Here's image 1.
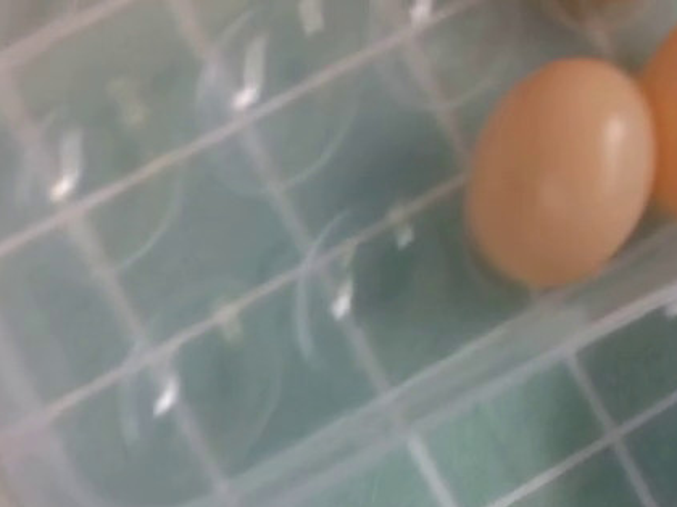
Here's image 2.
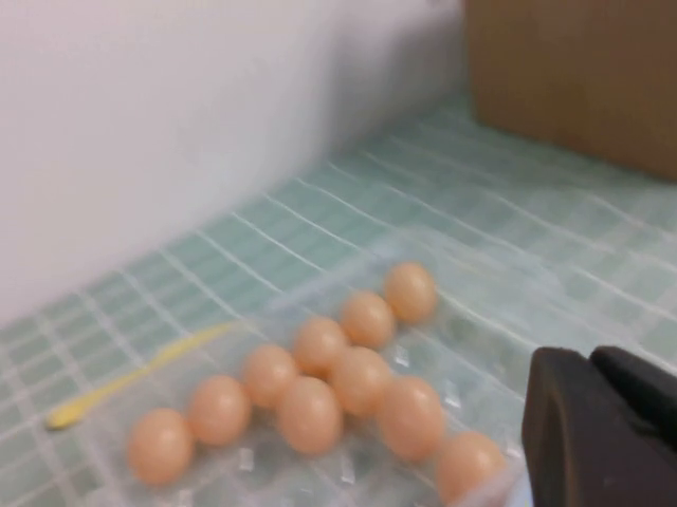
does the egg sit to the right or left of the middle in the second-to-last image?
right

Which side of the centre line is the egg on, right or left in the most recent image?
left

